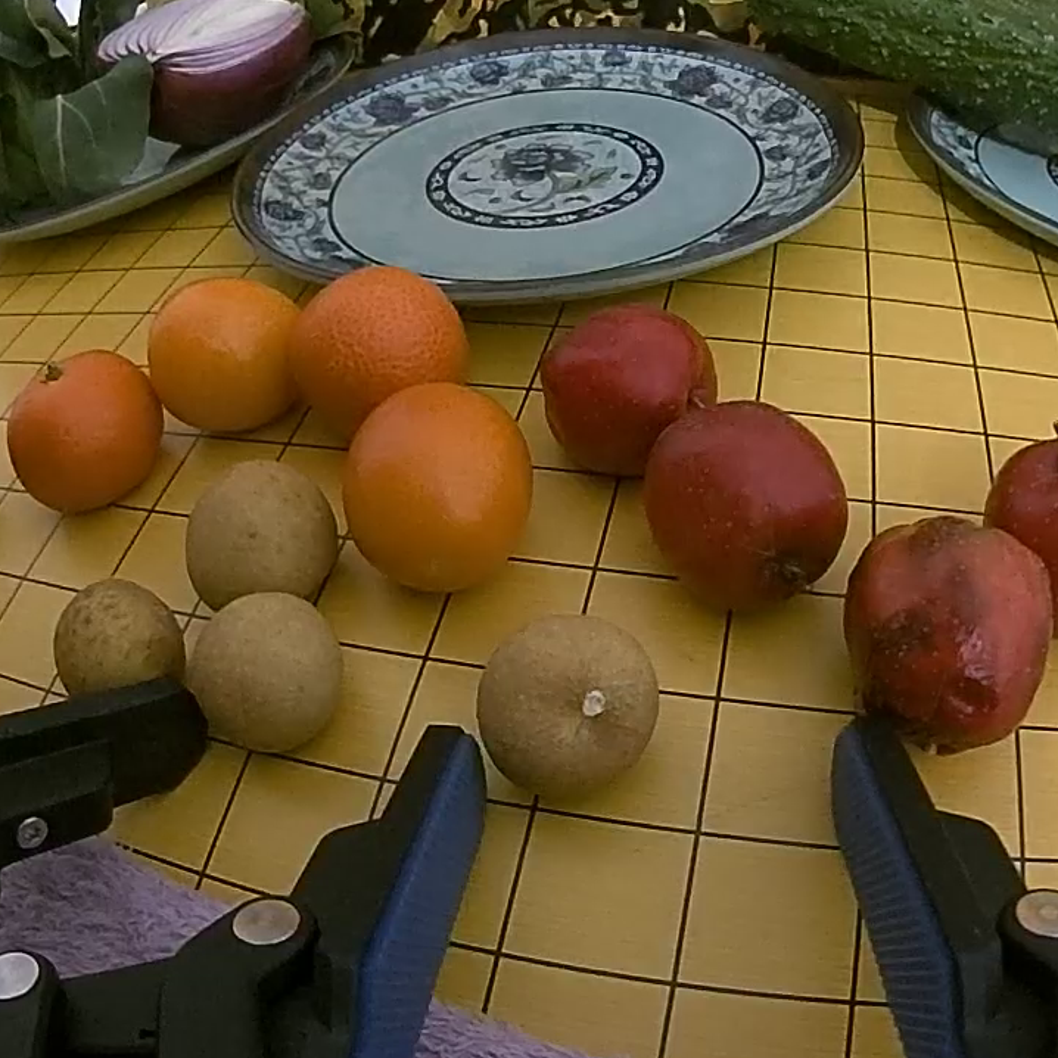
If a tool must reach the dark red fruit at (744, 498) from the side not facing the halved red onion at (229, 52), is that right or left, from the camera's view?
right
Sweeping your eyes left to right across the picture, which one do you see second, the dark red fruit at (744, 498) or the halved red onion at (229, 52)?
the dark red fruit
